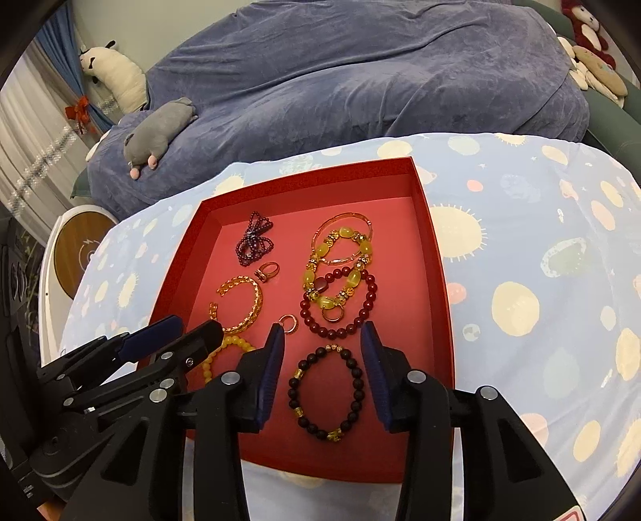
How far into the scene is pixel (166,441), counting from the camera? Answer in a sentence.
Answer:
The distance between the lens and pixel (166,441) is 4.8 cm.
Please report how much more distance separates the camera from pixel (362,139) than from pixel (387,94). Answer in a sentence.
Answer:
How much farther pixel (362,139) is than pixel (387,94) from the camera: 11.1 cm.
Work out how far pixel (397,465) is from the camera's viewpoint. Answer in a sentence.
Answer:
The depth of pixel (397,465) is 12.0 cm.
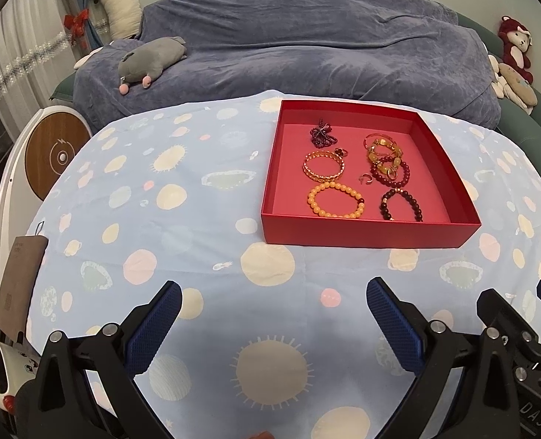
How far into the scene is pixel (125,336), counting from the camera? Answer in a sentence.
Answer:
The distance between the lens and pixel (125,336) is 5.6 cm.
Please report how much more distance separates the camera from pixel (365,34) than from pixel (280,301). Answer in a sentence.
Answer:
How much farther pixel (365,34) is than pixel (280,301) from the camera: 62.7 cm.
Work out how far pixel (262,361) is from the camera's viewpoint. Answer in a sentence.
Answer:
The depth of pixel (262,361) is 16.9 cm.
